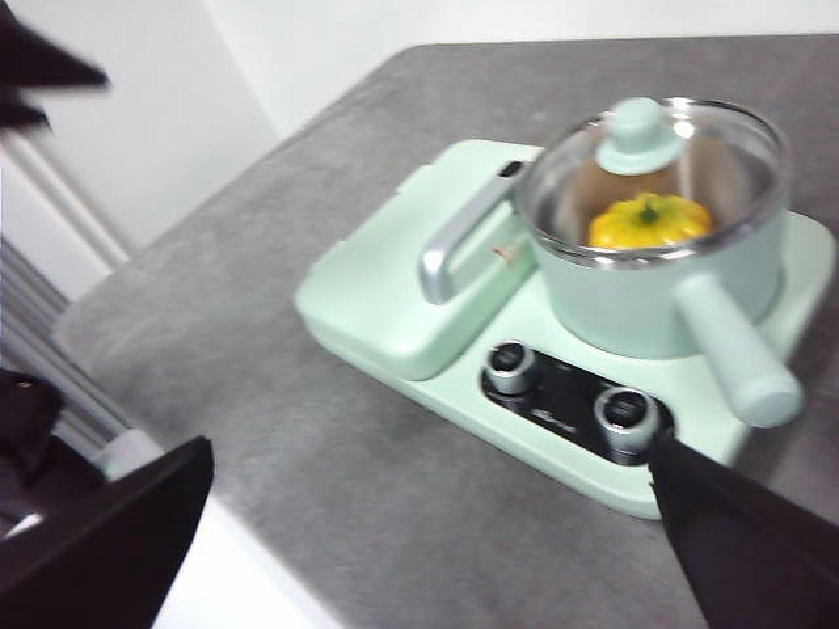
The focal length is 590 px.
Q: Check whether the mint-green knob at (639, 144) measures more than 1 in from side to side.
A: yes
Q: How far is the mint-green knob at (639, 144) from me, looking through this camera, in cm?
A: It's roughly 34.6 cm from the lens.
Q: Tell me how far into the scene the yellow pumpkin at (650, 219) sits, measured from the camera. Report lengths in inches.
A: Somewhere near 15.6 in.
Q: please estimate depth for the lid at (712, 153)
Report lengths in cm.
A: It's roughly 39.1 cm from the lens.
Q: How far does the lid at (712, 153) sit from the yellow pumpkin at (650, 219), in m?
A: About 0.057 m, straight-line.
